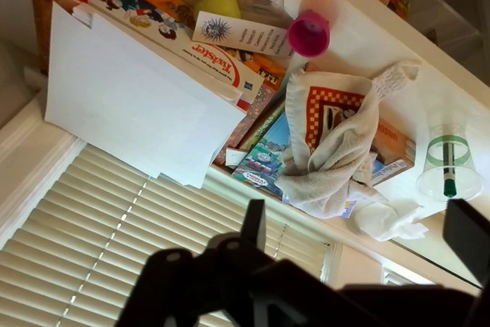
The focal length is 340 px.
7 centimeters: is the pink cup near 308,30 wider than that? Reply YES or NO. NO.
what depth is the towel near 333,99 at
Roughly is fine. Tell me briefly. Somewhere near 50 centimeters.
